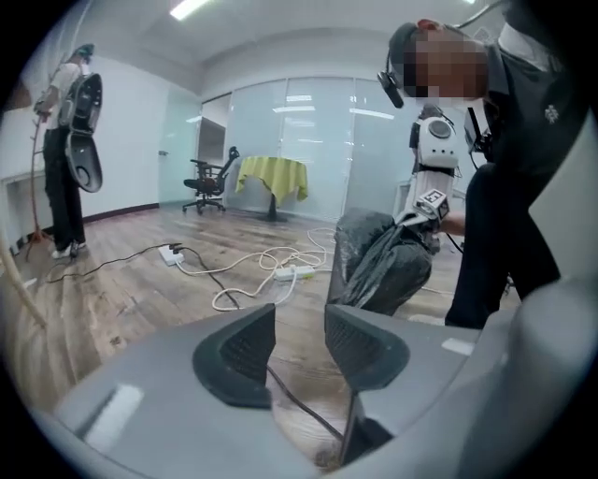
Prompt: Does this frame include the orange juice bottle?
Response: no

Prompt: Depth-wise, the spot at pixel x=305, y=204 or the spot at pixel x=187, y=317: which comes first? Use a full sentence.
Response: Of the spot at pixel x=305, y=204 and the spot at pixel x=187, y=317, the camera is closer to the spot at pixel x=187, y=317.

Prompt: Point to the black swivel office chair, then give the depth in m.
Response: x=210, y=182, 1.89 metres

